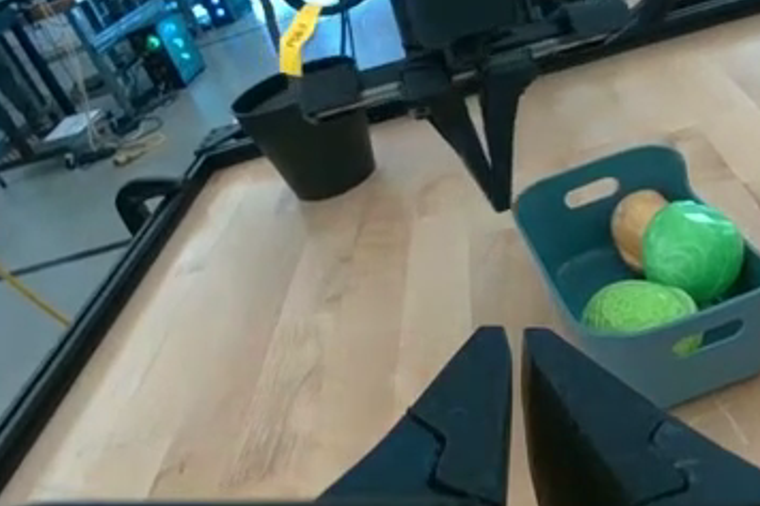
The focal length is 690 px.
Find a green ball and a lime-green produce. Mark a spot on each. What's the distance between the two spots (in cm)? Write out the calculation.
Green ball: pixel (690, 244), depth ≈ 34.1 cm
Lime-green produce: pixel (632, 308), depth ≈ 32.2 cm
Offset across the image ≈ 4.5 cm
Depth offset = 34.1 − 32.2 = 1.9 cm
Total distance = √(offset across the image² + depth offset²) = √(4.5² + 1.9²) = 4.9 cm
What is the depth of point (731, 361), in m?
0.308
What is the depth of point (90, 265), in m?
2.928
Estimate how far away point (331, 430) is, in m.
0.383
